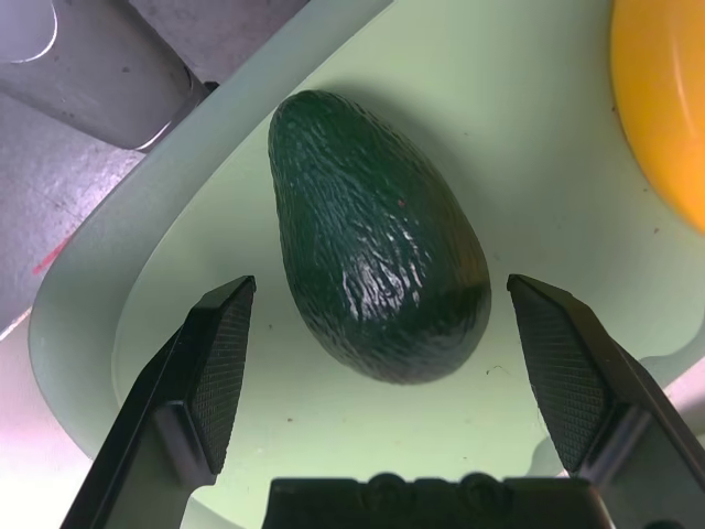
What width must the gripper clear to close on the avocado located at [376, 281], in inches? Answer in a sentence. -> The real width of the avocado located at [376, 281] is roughly 2.2 inches.
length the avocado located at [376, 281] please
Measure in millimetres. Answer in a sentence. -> The true length of the avocado located at [376, 281], not its pixel size, is 99 millimetres.
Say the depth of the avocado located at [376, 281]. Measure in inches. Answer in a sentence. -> The camera sees the avocado located at [376, 281] at a depth of 4.6 inches.
